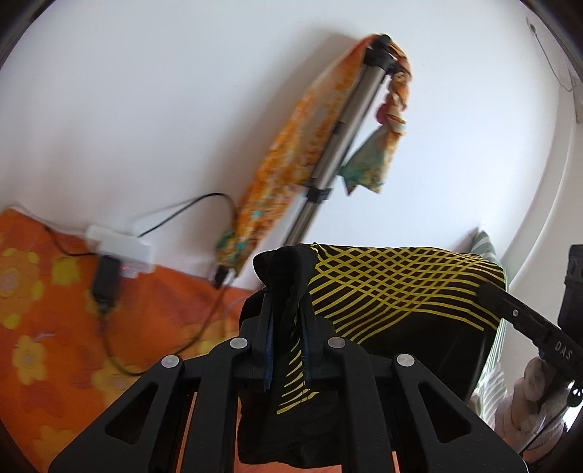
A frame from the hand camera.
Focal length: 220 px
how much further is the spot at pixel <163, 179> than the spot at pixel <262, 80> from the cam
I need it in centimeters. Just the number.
4.4
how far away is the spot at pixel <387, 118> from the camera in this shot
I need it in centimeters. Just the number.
24.1
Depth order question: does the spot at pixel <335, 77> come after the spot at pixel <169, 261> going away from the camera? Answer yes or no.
No
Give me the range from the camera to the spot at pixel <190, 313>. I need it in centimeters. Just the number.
32.9
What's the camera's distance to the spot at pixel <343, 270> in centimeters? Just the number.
13.7
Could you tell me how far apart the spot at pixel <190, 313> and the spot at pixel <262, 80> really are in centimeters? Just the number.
37.0
